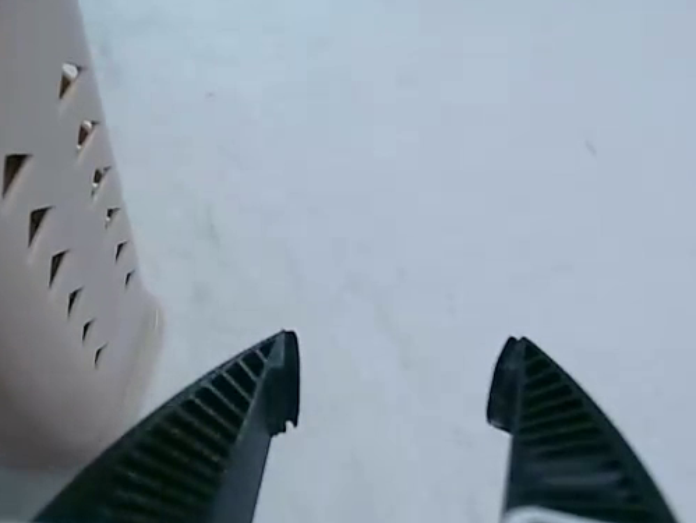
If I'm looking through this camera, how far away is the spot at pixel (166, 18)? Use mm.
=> 329
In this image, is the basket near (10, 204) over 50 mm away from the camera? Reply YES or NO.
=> YES
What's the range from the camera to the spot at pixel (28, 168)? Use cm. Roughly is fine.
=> 12
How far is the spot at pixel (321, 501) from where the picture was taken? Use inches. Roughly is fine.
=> 8
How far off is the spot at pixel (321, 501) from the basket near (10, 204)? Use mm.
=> 138
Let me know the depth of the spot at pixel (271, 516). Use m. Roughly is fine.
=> 0.20
